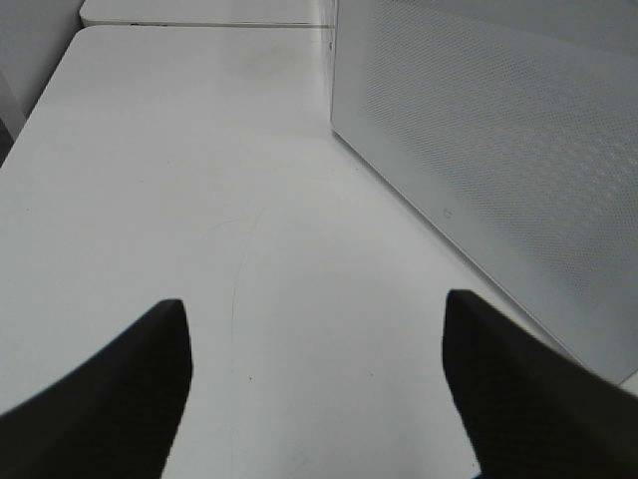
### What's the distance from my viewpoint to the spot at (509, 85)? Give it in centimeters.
32.1 cm

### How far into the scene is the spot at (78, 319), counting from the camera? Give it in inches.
15.7 in

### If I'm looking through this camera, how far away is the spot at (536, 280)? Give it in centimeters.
37.6 cm

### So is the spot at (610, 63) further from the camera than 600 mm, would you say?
nope

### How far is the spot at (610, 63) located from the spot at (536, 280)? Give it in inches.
6.8 in

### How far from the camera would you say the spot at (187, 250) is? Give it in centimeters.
44.5 cm

